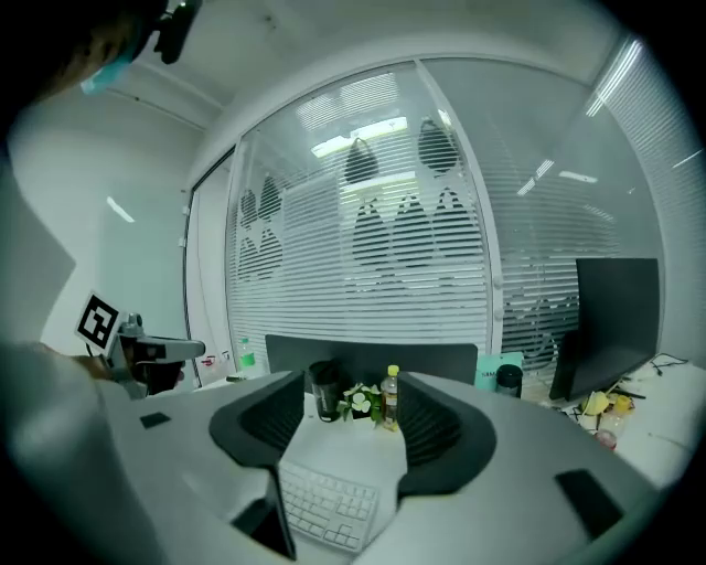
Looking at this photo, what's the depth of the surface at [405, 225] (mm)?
533 millimeters.
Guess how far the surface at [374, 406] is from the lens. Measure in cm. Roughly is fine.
40 centimeters.
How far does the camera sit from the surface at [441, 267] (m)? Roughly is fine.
0.49 meters.
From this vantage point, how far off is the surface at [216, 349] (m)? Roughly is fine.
1.24 meters.
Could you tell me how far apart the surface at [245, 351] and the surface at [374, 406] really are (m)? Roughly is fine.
0.59 meters.
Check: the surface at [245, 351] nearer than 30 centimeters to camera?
No.
